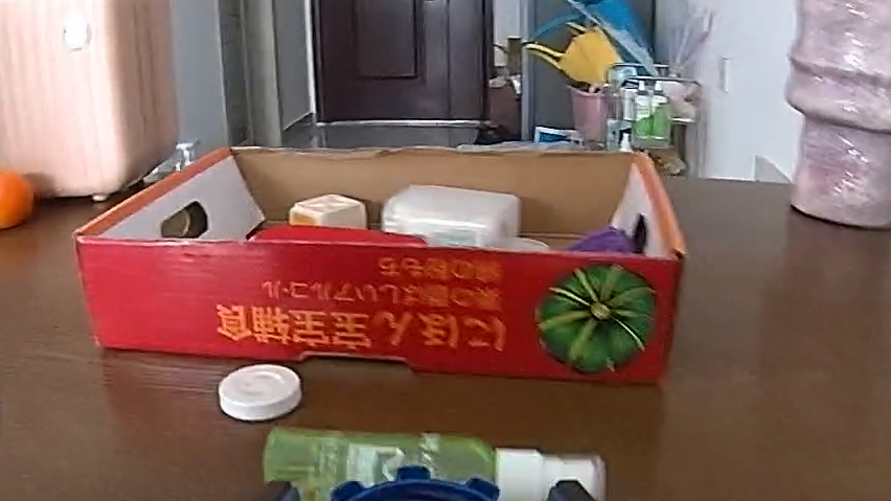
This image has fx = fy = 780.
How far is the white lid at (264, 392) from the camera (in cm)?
38.5
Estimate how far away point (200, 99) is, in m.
3.447
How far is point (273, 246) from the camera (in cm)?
39.2
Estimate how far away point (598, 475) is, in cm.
29.3
